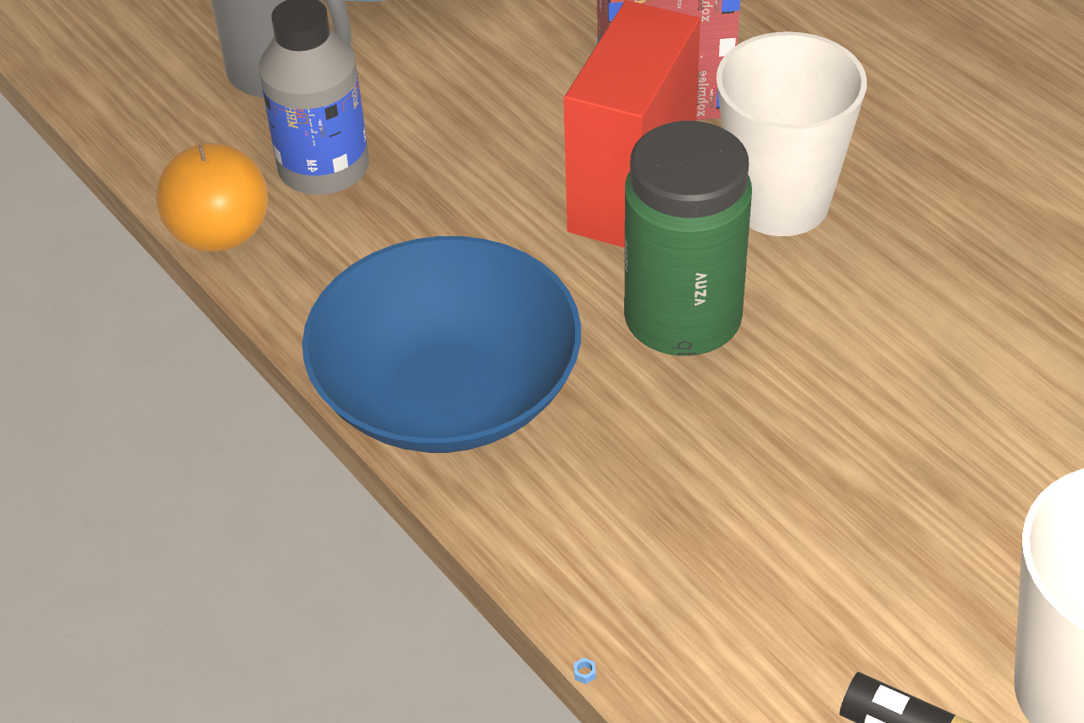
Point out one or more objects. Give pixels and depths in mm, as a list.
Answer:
- cup (792, 96): 1014 mm
- bottle (312, 101): 996 mm

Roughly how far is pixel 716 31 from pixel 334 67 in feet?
0.709

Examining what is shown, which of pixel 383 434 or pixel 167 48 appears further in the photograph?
pixel 167 48

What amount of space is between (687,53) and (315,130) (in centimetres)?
20.9

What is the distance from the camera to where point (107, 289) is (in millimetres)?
2092

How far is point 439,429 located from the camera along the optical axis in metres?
0.925

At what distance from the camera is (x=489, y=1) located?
45.71 inches

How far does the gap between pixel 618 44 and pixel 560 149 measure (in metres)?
0.108

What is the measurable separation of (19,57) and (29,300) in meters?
0.988

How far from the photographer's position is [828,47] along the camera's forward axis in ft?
3.232

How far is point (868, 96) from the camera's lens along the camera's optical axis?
1089 mm

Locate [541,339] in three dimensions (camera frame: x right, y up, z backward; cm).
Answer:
(0.0, 1.2, -94.5)

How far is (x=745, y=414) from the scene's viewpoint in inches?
36.64

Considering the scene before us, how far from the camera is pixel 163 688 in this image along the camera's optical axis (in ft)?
5.708

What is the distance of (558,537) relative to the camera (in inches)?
34.78

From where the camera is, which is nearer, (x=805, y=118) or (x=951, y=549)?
(x=951, y=549)

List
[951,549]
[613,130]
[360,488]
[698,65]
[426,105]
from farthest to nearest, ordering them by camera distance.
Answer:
[360,488] → [426,105] → [698,65] → [613,130] → [951,549]

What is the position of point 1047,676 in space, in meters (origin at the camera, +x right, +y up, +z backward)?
(0.211, -0.132, -0.765)
